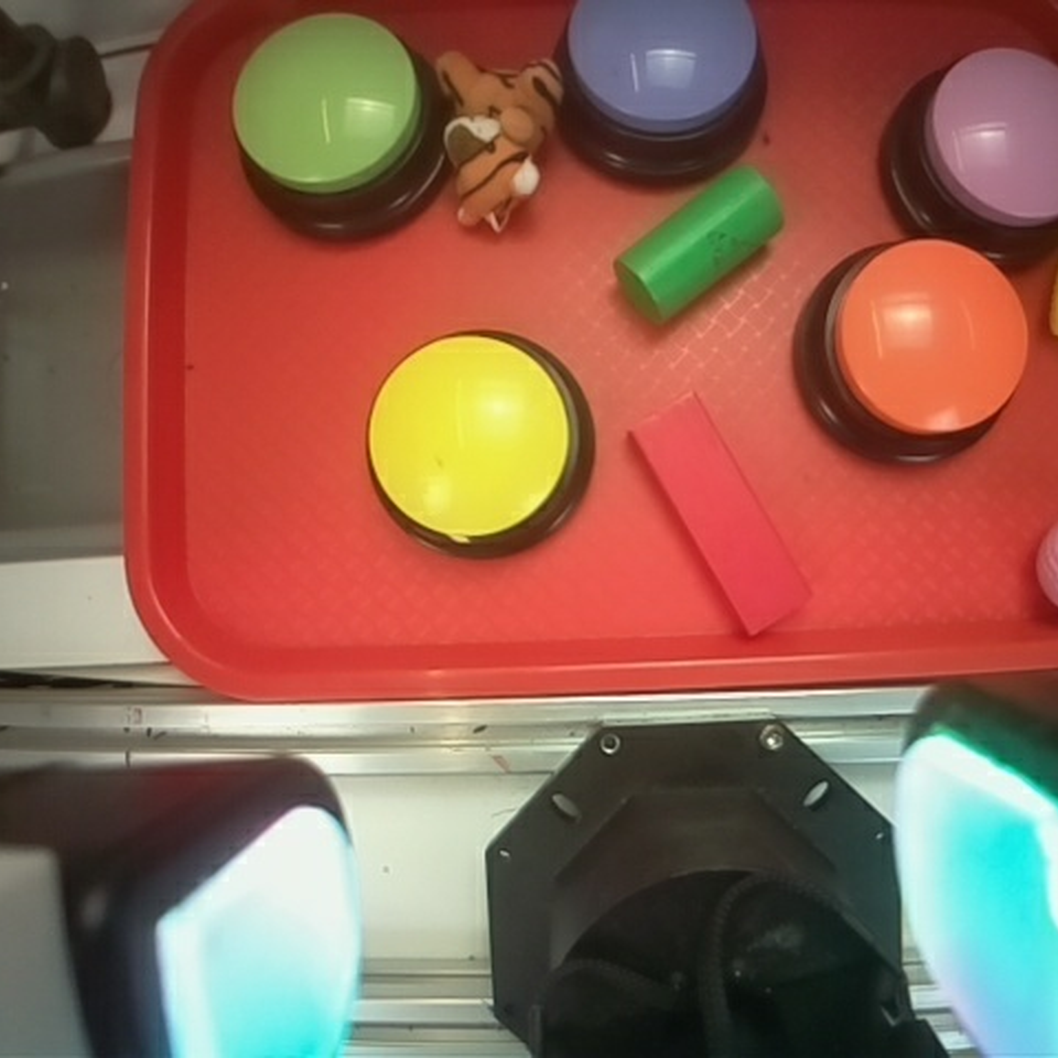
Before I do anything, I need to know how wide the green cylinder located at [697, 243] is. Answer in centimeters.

2.9 cm

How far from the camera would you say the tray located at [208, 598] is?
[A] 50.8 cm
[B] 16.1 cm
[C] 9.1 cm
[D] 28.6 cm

[D] 28.6 cm

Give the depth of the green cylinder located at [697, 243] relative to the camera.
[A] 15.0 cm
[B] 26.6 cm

[B] 26.6 cm

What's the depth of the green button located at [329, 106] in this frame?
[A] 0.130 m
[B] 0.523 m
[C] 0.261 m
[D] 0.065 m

[C] 0.261 m

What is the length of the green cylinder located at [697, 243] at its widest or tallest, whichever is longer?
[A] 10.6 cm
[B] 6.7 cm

[B] 6.7 cm

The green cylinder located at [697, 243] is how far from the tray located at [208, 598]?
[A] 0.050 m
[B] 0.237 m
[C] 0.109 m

[B] 0.237 m

